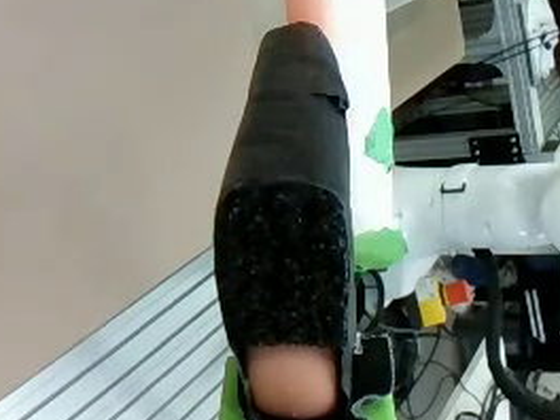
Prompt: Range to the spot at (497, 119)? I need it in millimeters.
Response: 2205 mm.

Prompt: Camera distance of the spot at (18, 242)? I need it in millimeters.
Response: 449 mm.

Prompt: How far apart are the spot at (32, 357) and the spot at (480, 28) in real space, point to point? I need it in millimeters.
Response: 1879 mm.

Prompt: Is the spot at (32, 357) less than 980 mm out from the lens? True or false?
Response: True.

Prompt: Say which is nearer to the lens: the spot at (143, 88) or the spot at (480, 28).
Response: The spot at (143, 88).

